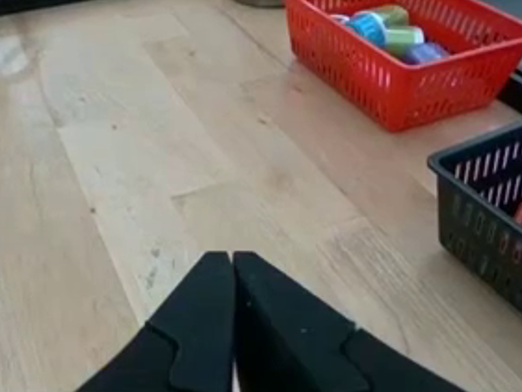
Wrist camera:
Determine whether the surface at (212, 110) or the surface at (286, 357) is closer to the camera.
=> The surface at (286, 357).
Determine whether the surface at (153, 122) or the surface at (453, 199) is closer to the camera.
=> The surface at (453, 199).
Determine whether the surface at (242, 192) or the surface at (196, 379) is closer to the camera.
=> The surface at (196, 379).
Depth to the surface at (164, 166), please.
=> 371 mm.
